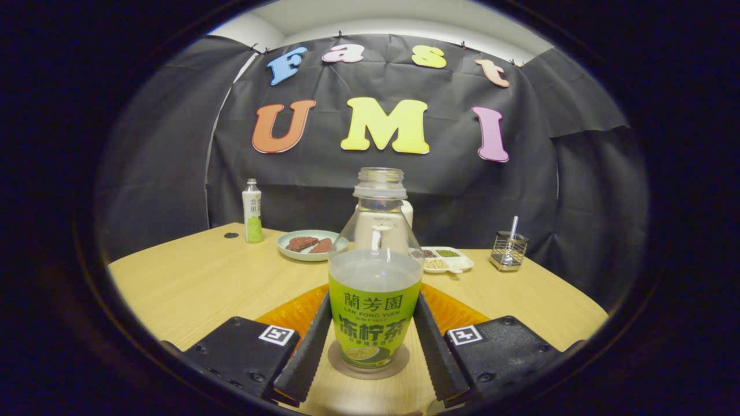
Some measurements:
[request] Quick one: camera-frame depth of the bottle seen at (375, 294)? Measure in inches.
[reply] Roughly 4 in
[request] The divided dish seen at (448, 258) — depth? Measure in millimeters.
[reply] Roughly 459 mm
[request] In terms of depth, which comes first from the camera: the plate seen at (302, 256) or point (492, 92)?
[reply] The plate seen at (302, 256)
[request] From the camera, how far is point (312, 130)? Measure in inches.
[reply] Roughly 27 in
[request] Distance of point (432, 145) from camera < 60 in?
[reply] Yep
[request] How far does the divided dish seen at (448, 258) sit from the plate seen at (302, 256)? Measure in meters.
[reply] Roughly 0.37 m
